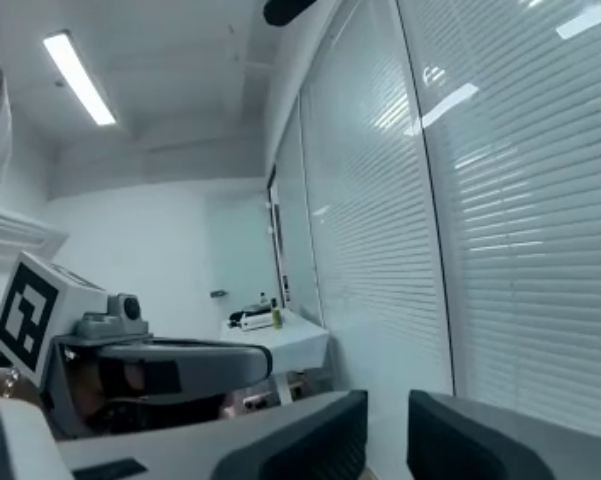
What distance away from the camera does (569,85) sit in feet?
0.734

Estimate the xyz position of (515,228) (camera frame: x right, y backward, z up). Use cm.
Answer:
(36.9, -34.9, 2.9)

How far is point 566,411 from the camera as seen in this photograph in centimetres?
22.5

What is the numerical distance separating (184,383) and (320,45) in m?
1.573

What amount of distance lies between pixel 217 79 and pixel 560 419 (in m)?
3.697

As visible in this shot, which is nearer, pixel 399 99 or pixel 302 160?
pixel 399 99

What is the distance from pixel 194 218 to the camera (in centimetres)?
336.2

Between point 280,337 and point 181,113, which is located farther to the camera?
point 181,113

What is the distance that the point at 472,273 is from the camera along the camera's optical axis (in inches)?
17.82

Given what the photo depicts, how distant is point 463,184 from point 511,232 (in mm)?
152

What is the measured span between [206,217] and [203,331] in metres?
1.394

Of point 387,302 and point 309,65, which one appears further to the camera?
point 309,65

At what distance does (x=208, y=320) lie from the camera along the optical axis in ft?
10.524

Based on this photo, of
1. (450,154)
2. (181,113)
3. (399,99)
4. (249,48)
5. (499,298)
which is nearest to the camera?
(499,298)

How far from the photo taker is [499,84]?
0.350 m

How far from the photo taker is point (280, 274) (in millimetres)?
3424

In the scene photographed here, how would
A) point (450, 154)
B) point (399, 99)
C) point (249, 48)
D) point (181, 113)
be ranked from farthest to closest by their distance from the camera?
point (181, 113) > point (249, 48) > point (399, 99) > point (450, 154)

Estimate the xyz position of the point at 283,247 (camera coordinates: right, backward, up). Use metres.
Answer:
(-0.167, -2.582, -0.073)

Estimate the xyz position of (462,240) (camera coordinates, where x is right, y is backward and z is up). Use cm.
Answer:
(34.0, -47.7, 0.4)

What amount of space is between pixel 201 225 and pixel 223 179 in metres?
0.651

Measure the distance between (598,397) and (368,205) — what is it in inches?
32.10

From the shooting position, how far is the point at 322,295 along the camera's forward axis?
1.501 meters

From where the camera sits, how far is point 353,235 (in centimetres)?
101.5
